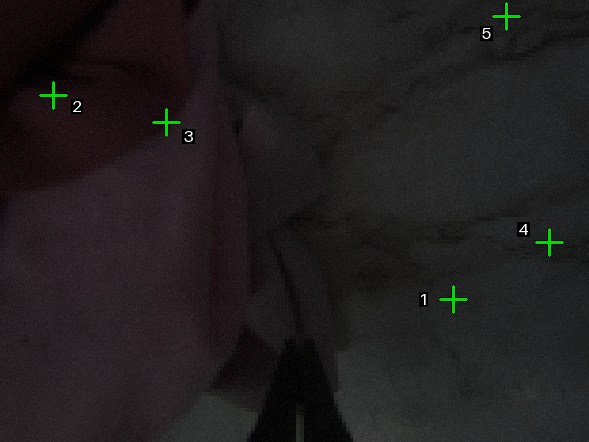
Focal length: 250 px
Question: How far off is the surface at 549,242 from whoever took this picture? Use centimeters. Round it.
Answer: 9 centimetres

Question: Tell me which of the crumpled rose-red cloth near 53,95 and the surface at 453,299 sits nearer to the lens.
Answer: the crumpled rose-red cloth near 53,95

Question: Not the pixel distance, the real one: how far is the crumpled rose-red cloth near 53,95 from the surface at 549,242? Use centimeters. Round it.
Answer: 17 centimetres

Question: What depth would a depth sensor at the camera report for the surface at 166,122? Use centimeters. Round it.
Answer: 8 centimetres

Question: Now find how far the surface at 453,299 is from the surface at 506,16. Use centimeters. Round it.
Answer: 11 centimetres

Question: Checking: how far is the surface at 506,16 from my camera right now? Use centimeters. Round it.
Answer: 9 centimetres

